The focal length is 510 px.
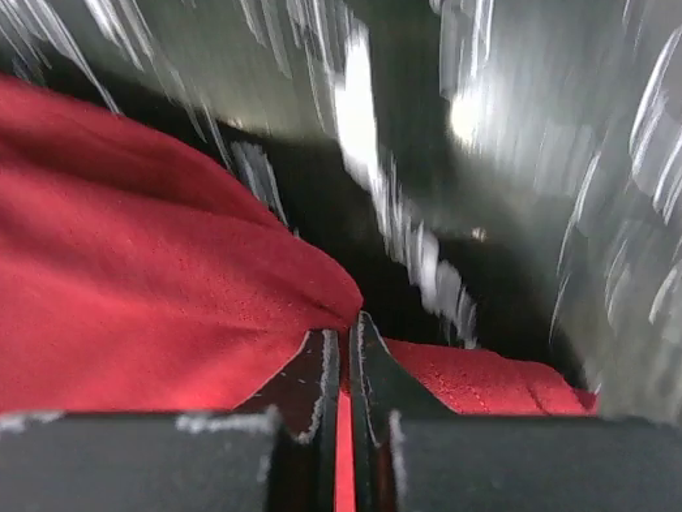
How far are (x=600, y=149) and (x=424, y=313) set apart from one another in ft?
0.251

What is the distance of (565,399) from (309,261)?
9.6 centimetres

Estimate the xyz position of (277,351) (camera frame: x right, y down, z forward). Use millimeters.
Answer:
(-18, 27, 148)

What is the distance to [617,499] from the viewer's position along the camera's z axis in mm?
30

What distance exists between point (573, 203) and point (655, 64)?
0.142 ft

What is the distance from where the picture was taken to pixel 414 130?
0.150 m

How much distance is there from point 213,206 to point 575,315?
126mm

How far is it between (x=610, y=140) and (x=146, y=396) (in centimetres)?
15.9

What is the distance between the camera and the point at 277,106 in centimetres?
15.0

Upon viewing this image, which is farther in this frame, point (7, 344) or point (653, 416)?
point (653, 416)

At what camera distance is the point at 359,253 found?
0.560 ft

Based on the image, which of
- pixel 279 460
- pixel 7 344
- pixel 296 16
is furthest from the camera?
pixel 7 344

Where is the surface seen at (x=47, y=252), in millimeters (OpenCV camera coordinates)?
(-84, -1, 146)

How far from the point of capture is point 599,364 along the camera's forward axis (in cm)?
18.3

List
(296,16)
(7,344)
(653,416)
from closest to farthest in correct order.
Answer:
1. (296,16)
2. (7,344)
3. (653,416)

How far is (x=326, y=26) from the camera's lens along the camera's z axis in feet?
0.456

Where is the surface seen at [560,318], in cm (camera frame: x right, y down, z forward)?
(7.6, 2.2, 17.6)

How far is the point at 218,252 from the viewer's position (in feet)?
0.469

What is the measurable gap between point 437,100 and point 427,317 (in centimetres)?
7.5

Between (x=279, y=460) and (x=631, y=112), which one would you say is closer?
(x=279, y=460)

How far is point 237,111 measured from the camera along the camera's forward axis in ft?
0.499

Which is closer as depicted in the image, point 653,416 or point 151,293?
point 151,293

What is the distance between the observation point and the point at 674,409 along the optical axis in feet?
0.624
